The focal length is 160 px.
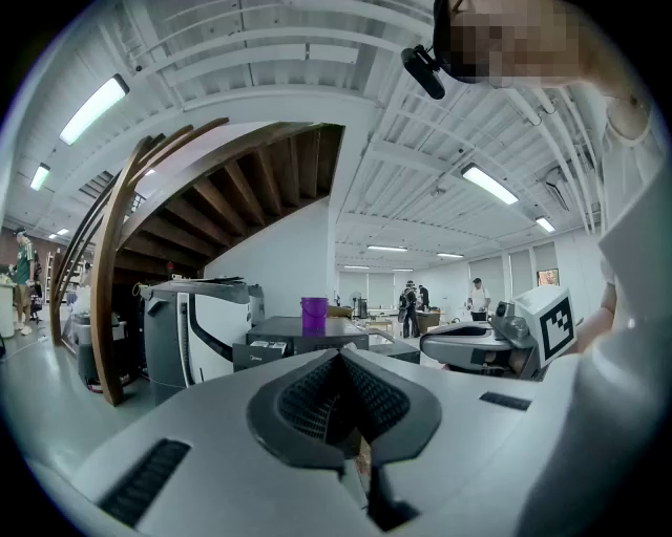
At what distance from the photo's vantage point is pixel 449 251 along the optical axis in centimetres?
445.0

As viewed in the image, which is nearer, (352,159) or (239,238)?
(352,159)

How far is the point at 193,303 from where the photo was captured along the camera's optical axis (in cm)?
70.6

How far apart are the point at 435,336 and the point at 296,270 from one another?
2095 millimetres

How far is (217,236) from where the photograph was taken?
1.642 meters

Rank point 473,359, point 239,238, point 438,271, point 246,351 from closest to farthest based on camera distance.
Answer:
point 473,359 < point 246,351 < point 239,238 < point 438,271

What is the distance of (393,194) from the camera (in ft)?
7.750

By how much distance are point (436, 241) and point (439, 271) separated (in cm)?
190.9

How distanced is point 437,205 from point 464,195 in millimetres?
514

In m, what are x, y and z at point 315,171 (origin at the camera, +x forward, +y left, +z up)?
(1.654, 0.222, 1.141)

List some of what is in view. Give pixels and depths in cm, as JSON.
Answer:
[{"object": "machine", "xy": [306, 339], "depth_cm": 68.7}]

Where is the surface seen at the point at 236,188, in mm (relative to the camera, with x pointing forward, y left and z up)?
(1206, 883, 739)

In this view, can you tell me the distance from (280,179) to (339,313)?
5.389 feet

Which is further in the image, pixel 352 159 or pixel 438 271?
pixel 438 271

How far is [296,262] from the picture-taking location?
2165mm

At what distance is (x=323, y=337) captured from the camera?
702mm

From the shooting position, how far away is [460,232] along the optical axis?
3.438 meters

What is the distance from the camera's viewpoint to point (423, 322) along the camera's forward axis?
3868 millimetres
